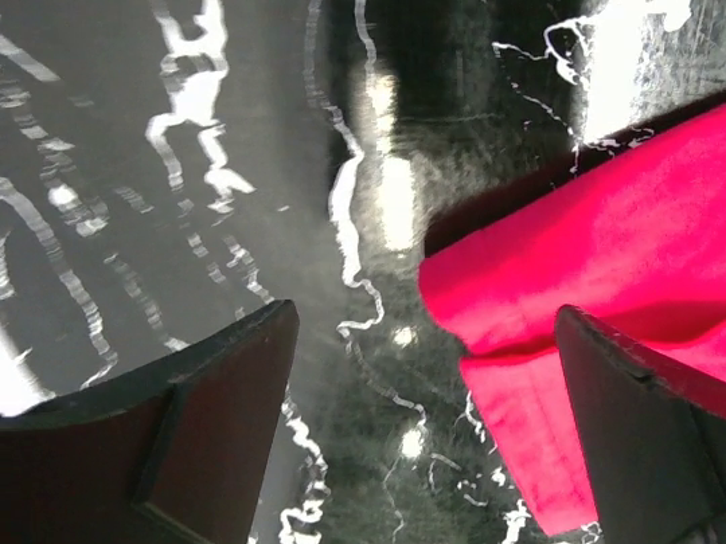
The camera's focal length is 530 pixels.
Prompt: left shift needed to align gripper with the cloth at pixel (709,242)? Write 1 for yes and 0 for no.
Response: 0

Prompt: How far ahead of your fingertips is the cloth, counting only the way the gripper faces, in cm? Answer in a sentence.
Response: The forward distance from the fingertips along the gripper's pointing direction to the cloth is 2 cm.

